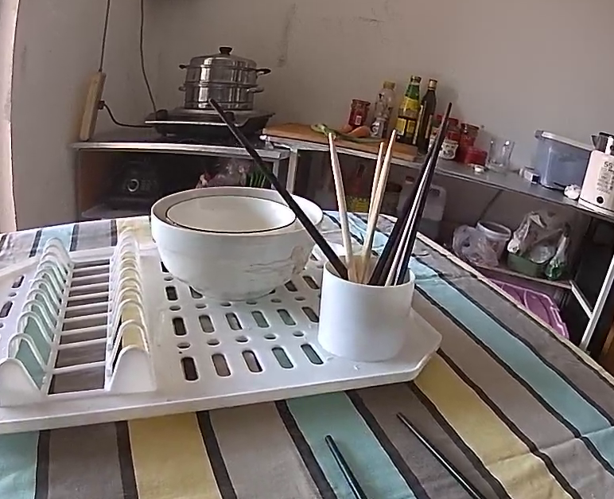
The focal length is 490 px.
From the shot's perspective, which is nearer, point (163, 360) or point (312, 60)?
point (163, 360)

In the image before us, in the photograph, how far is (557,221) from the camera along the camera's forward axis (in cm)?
147.5

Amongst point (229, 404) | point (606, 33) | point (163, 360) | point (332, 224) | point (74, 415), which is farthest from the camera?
point (606, 33)

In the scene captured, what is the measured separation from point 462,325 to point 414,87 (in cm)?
139.1

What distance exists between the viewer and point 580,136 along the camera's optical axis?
1.597 meters

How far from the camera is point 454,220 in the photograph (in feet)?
5.771

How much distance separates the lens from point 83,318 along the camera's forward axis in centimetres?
38.2

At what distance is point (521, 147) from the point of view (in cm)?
166.1

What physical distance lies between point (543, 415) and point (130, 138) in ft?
4.944

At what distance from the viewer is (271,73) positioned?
5.914 ft

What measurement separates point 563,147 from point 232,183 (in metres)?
1.064

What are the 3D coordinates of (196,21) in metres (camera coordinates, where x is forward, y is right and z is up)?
(1.778, -0.442, 0.937)

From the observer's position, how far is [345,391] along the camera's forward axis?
0.330 meters

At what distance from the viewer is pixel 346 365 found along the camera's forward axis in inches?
13.56

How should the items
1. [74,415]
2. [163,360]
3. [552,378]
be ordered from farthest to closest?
[552,378] > [163,360] > [74,415]

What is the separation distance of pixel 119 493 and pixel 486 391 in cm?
27.6

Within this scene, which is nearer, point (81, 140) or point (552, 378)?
point (552, 378)

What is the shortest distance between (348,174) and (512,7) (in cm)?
89.3

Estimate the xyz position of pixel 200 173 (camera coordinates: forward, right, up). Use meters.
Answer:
(1.638, -0.358, 0.270)

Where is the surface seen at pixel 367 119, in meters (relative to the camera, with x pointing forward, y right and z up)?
(1.756, 0.210, 0.487)

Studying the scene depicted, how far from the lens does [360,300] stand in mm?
337

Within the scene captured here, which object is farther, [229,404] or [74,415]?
[229,404]

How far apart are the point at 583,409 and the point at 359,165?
1.424m
